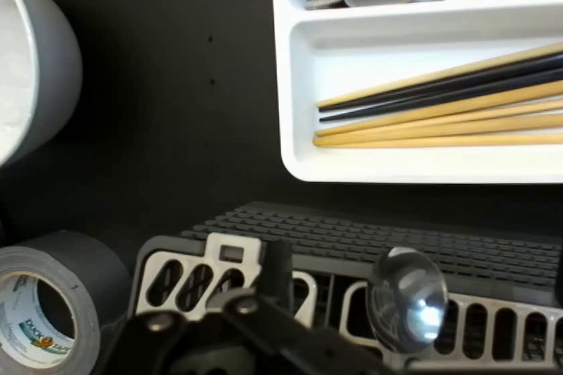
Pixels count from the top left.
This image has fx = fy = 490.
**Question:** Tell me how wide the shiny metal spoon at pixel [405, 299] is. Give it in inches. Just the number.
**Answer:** 1.2

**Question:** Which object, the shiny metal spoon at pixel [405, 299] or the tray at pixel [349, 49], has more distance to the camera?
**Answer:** tray

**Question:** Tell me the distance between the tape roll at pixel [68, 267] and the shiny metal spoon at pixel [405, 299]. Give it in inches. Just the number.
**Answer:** 11.3

